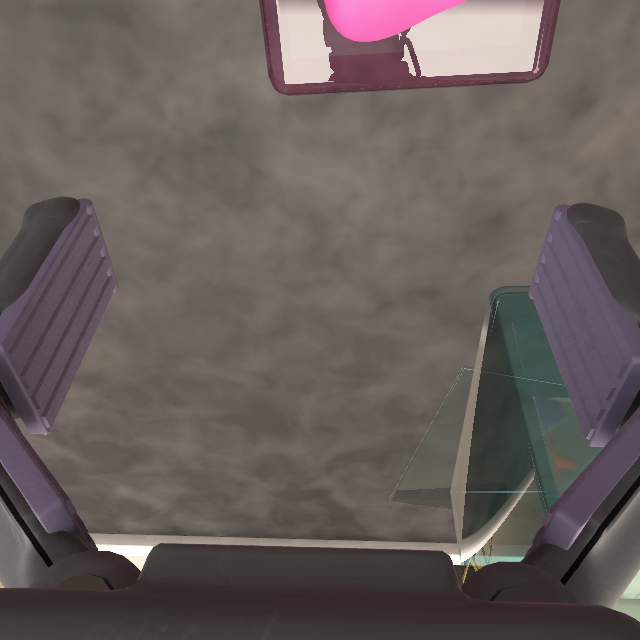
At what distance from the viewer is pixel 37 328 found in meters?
0.106

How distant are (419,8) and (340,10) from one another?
0.032m

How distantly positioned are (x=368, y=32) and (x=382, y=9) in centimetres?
1.1

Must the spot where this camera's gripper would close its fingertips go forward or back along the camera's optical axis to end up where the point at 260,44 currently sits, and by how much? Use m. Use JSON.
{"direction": "forward", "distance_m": 0.161}

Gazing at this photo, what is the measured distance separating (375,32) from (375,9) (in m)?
0.012

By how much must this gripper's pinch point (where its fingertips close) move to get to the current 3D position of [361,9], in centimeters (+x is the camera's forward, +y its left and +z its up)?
(7.7, -1.4, 9.2)

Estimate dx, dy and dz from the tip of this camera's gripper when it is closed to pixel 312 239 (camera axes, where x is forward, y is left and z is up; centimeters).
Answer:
(24.1, 0.5, 3.3)

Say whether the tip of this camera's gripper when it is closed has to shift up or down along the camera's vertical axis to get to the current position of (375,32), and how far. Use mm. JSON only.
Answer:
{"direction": "up", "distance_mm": 90}

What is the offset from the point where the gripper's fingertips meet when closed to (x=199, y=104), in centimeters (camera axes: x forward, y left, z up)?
(18.3, 6.4, 9.7)

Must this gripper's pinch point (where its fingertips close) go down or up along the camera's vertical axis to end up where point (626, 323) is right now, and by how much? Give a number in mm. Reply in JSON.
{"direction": "down", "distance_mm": 17}

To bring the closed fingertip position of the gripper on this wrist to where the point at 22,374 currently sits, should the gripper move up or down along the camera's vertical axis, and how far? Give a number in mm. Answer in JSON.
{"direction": "down", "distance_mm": 26}

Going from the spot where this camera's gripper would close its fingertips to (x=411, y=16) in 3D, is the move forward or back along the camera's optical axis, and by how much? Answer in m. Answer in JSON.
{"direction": "forward", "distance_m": 0.091}

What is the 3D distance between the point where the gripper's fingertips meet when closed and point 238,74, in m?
0.206

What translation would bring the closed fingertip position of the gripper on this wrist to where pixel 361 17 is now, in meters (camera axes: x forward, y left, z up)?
(0.080, -0.014, 0.091)

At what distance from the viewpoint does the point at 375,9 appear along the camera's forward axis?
214 millimetres

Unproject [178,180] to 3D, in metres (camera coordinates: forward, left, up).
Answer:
(0.350, 0.082, 0.081)

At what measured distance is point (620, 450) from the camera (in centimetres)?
8.2

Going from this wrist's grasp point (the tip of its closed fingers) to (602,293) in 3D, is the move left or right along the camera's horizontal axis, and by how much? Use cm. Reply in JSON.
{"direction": "right", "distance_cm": 4.9}

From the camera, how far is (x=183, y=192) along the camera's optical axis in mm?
356

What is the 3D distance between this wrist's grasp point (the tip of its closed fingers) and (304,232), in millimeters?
240
